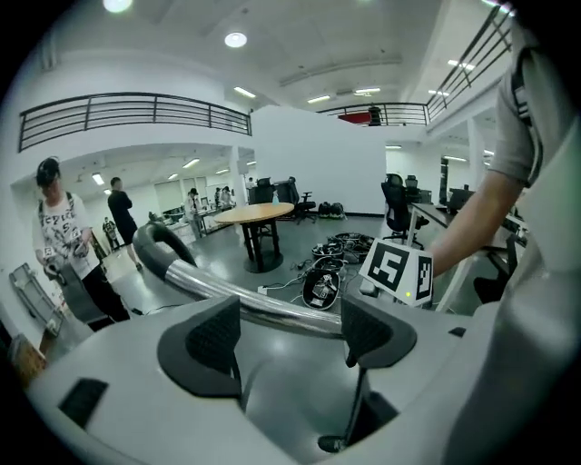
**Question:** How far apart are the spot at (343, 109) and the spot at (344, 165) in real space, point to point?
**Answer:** 3.11 m

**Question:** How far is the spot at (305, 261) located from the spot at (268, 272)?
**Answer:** 0.54 m

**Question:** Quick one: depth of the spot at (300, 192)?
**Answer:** 4.00 m

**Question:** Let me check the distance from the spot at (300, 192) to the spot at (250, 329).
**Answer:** 3.66 m

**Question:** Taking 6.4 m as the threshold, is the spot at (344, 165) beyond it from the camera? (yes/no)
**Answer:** no

